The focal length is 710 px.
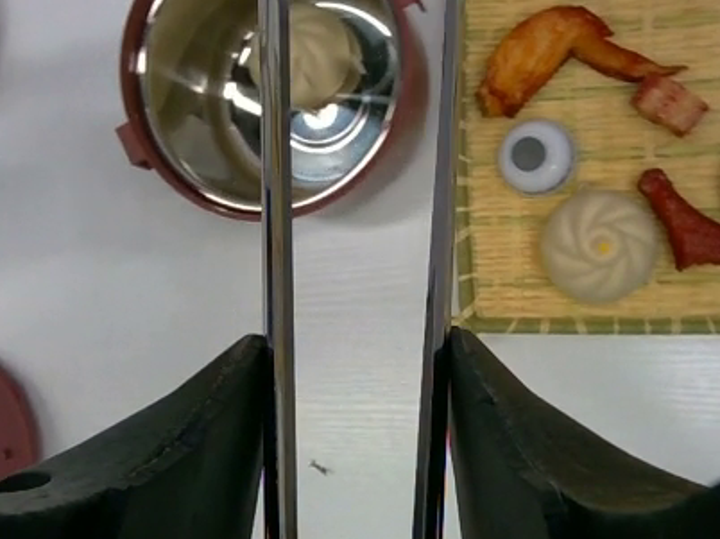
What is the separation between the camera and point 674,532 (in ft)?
0.12

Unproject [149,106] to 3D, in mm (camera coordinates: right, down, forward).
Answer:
(-104, -81, 353)

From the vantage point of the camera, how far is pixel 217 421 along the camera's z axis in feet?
0.32

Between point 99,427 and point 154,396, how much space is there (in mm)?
48

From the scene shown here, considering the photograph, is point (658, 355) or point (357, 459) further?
point (357, 459)

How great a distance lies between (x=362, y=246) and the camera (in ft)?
1.38

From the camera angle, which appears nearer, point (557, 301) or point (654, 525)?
point (654, 525)

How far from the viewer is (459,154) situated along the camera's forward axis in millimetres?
392

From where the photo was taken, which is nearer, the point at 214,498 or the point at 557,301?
the point at 214,498

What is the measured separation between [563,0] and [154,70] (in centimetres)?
21.7

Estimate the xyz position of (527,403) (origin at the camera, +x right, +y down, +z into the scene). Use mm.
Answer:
(24, 20, 103)

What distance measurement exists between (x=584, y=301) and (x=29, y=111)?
36.9cm

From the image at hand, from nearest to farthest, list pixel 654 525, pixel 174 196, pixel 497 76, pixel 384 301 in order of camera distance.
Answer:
pixel 654 525 → pixel 497 76 → pixel 384 301 → pixel 174 196

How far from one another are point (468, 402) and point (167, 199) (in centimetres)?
37.2

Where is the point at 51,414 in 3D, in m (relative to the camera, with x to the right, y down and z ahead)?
(-0.209, 0.098, 0.484)

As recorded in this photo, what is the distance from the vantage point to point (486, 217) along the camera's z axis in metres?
0.39

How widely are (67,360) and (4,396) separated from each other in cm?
5.1

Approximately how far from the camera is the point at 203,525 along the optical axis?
85mm

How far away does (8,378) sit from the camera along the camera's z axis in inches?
19.01

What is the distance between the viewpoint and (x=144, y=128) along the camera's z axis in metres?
0.35

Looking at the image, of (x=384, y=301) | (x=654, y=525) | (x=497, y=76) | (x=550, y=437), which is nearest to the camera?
(x=654, y=525)

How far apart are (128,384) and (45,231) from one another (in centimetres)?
11.5

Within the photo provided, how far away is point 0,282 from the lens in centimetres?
48.5
